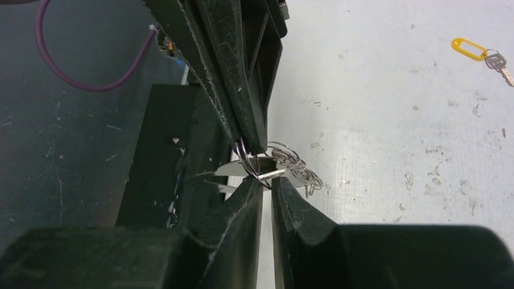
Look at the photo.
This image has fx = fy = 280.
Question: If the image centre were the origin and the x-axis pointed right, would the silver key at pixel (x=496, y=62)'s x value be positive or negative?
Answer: positive

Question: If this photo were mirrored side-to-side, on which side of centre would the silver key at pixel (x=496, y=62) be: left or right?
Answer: left

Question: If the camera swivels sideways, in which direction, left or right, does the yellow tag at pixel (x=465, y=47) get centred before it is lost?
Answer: right

